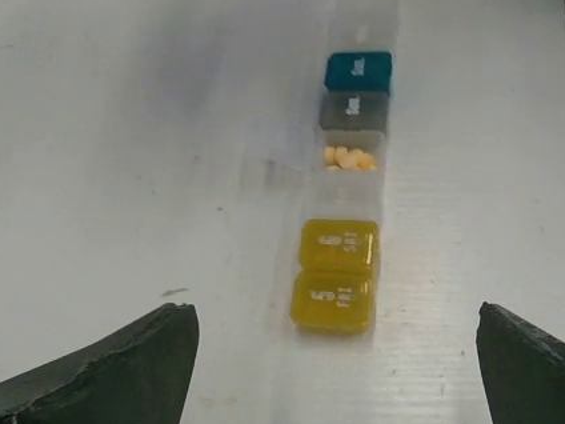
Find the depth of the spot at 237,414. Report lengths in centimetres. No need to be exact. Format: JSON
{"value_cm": 27}
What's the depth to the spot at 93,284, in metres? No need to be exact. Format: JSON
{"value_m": 0.32}
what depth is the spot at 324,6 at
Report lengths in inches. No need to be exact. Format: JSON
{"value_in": 15}
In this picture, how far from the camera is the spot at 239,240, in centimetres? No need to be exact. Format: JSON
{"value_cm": 31}
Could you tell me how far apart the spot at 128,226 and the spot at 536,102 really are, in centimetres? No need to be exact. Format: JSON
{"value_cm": 26}
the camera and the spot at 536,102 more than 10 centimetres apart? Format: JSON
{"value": true}
